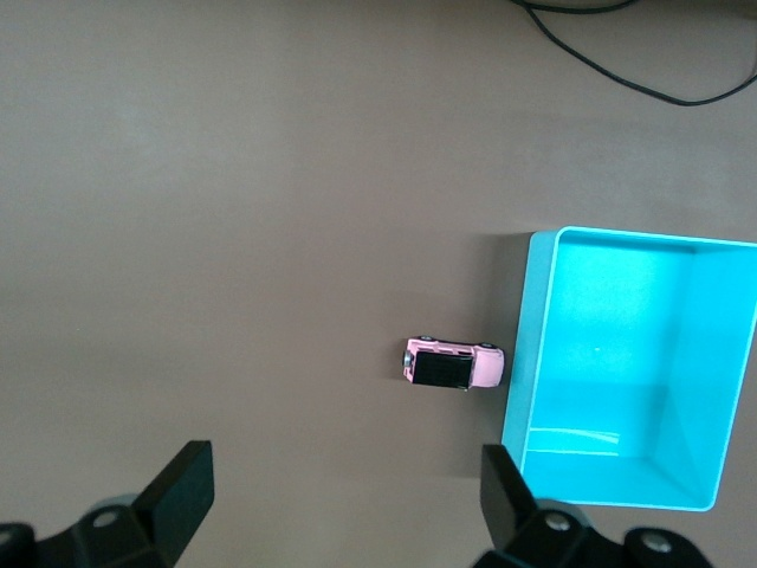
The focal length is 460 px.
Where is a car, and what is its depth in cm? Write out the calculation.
Pixel: (432, 361)
Endpoints: (403, 358), (503, 369)
Size in the image = √((503 − 403)² + (369 − 358)²) = 101 px
Actual size ≈ 12.8 cm
Depth = focal length × actual size / size in the image = 460 × 12.8 / 101 = 58.3 cm
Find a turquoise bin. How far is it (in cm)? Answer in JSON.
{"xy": [636, 322], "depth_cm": 60.1}
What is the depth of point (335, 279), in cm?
57.6
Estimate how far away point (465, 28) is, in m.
0.530
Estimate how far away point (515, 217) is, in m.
0.572
